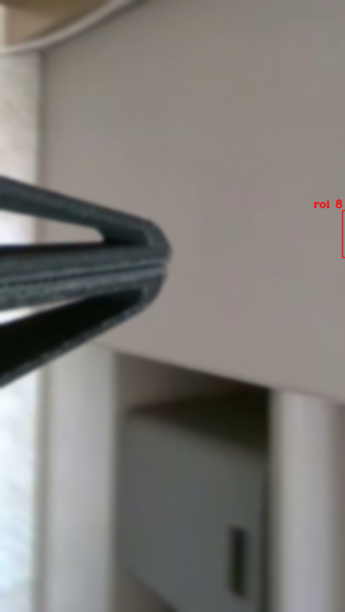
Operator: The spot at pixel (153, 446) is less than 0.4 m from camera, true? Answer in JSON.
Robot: {"estimate": false}
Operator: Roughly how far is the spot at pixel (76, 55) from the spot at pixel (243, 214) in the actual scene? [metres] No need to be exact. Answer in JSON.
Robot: {"estimate_m": 0.40}
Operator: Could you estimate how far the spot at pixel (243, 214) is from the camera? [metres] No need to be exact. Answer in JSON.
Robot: {"estimate_m": 0.56}
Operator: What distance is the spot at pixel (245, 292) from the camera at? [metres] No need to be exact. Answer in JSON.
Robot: {"estimate_m": 0.57}
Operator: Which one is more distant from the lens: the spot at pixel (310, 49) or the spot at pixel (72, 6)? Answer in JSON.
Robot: {"estimate": "spot at pixel (72, 6)"}
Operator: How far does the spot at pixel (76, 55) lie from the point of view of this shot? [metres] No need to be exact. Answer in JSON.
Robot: {"estimate_m": 0.78}
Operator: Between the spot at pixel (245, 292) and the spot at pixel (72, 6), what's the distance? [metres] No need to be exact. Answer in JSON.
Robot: {"estimate_m": 0.45}
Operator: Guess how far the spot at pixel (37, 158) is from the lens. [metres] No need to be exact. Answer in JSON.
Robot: {"estimate_m": 0.85}
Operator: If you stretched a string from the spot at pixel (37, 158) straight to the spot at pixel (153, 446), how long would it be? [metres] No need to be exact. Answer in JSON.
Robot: {"estimate_m": 0.45}
